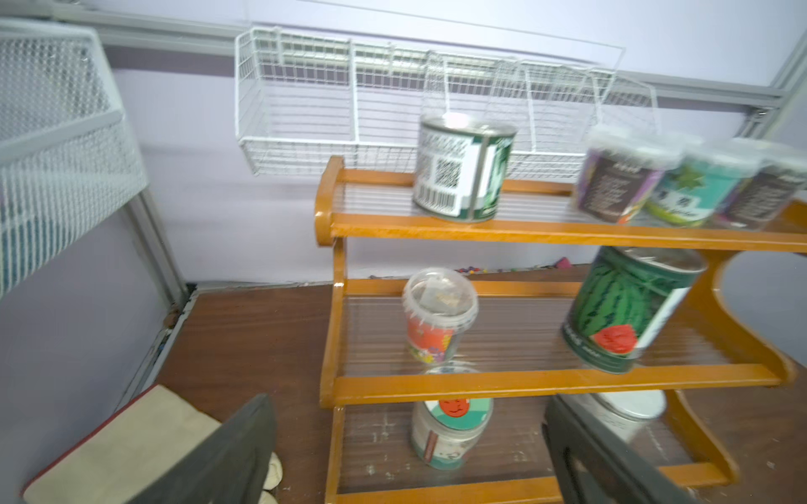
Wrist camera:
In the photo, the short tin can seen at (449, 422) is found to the right of the gripper.
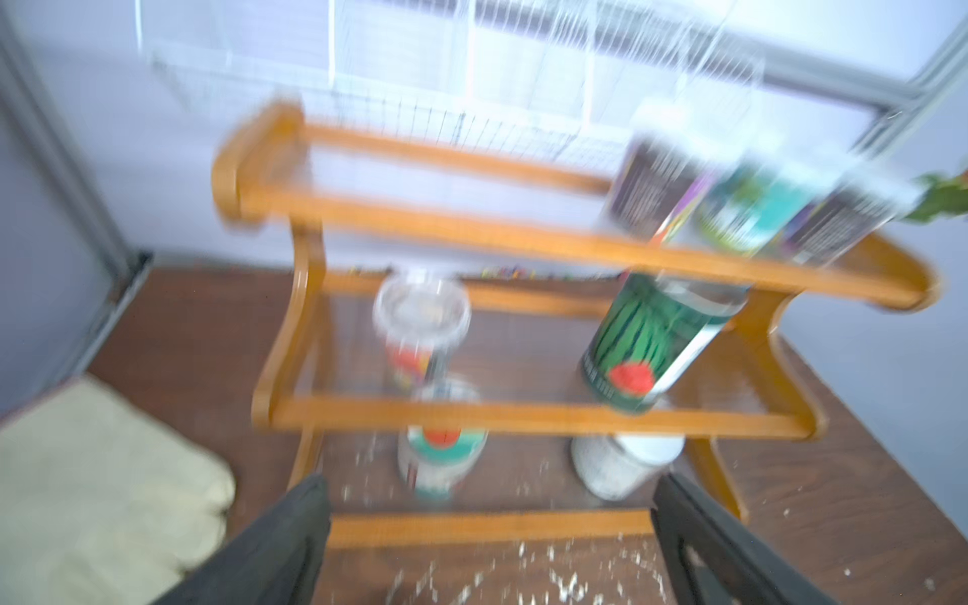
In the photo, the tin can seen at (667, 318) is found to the right of the gripper.
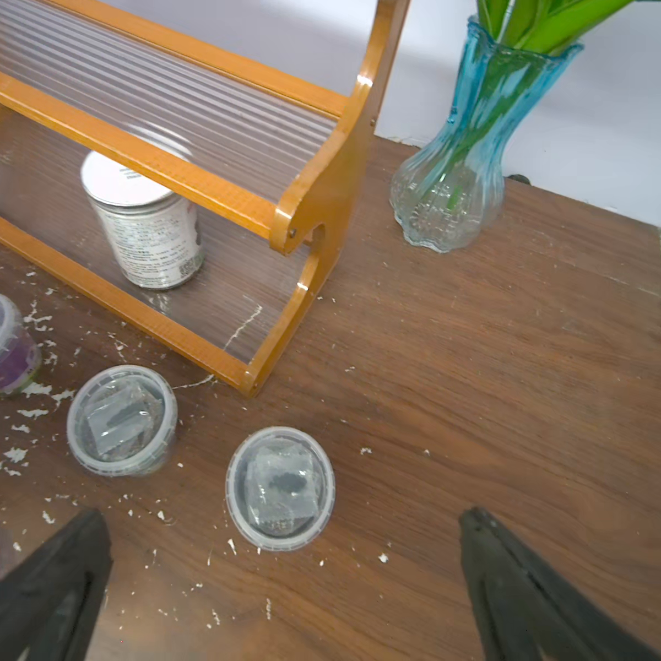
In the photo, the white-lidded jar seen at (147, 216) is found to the left of the gripper.
